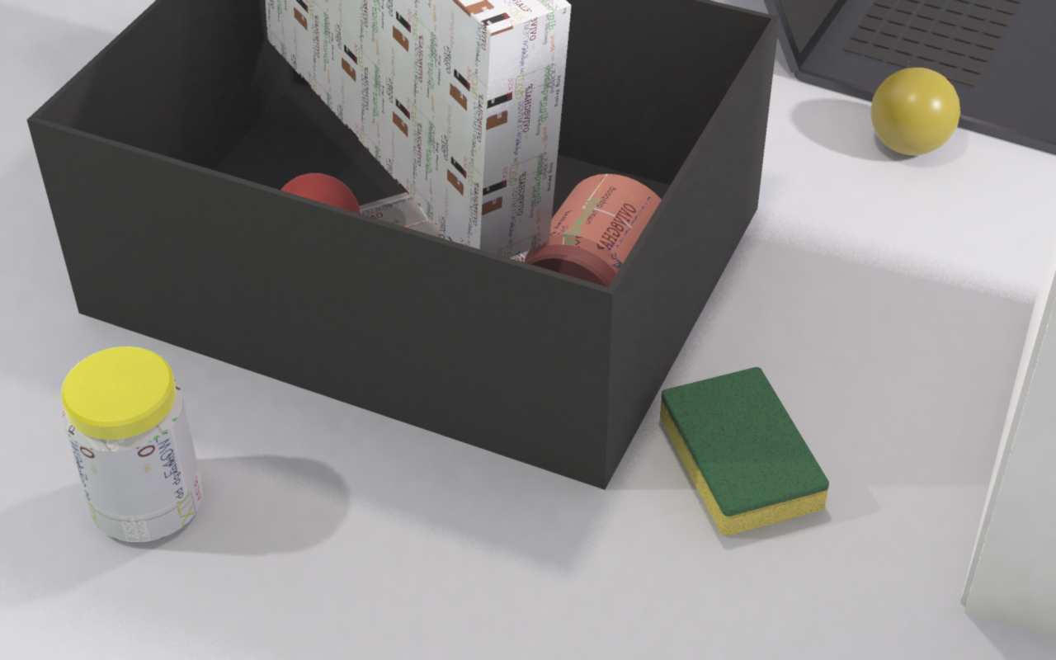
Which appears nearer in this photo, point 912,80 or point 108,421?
point 108,421

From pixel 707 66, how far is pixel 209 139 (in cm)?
38.0

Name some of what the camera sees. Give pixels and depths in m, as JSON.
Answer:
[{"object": "ball", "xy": [915, 111], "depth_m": 1.254}, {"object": "jar", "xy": [131, 444], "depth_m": 0.971}]

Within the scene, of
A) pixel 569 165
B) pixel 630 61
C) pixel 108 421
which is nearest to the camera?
pixel 108 421

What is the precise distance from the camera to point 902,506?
3.452ft

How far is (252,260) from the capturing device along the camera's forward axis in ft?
3.481

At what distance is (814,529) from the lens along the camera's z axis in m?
1.040

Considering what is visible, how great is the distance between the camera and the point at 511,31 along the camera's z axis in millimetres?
957

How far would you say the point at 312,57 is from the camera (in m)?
1.181

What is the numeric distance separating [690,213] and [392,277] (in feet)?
0.643

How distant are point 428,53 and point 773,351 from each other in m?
0.319

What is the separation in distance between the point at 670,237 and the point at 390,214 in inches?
10.93

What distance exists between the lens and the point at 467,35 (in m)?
0.973

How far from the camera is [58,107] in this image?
108.5 cm

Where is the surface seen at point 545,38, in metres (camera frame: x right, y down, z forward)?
(0.010, -0.169, 0.977)

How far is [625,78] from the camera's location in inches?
48.20

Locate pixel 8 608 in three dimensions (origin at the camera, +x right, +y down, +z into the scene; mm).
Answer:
(-309, 166, 1001)

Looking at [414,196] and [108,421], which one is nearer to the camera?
[108,421]
